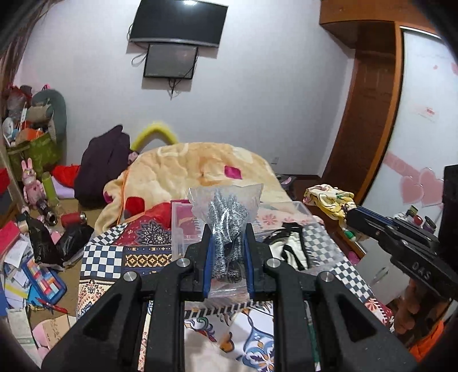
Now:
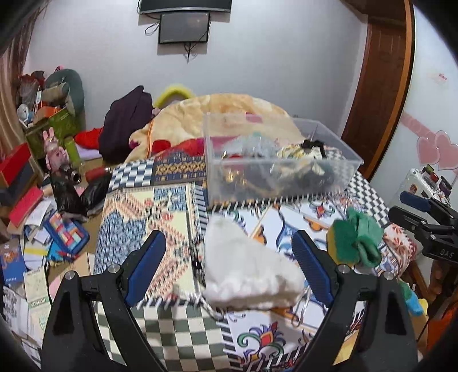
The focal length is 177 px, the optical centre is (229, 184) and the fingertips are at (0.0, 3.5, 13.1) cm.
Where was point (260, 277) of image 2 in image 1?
out of view
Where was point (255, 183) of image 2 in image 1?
[224, 289]
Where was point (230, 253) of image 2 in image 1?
[197, 368]
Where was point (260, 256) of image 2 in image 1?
[226, 369]
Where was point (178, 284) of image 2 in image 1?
out of view
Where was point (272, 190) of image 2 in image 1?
[241, 294]
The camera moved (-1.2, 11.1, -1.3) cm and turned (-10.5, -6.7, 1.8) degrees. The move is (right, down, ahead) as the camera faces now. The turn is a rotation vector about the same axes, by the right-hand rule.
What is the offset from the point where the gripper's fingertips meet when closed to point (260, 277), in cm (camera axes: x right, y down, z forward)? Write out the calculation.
Same point in image 1: out of view, so can't triangulate
Depth ≈ 13.4 cm
Right of the camera ≈ 2.6 cm
Down from the camera ≈ 7.9 cm
Offset = (right, down, depth) − fingertips = (2.6, 7.9, 13.4) − (0.0, 3.5, 13.1) = (2.6, 4.4, 0.3) cm
Between the fingers? no
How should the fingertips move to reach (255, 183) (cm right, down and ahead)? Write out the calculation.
Same point in image 1: (224, 289)
Lens distortion: too large to triangulate
Depth ≈ 22.8 cm
Right of the camera = (x − centre x) × depth ÷ focal length = (255 − 229) × 22.8 ÷ 177 = 3.3 cm
Down from the camera = (y − centre y) × depth ÷ focal length = (183 − 184) × 22.8 ÷ 177 = -0.1 cm
Offset = (right, down, depth) − fingertips = (3.3, -0.1, 22.8) − (0.0, 3.5, 13.1) = (3.3, -3.6, 9.7) cm
Between the fingers? no
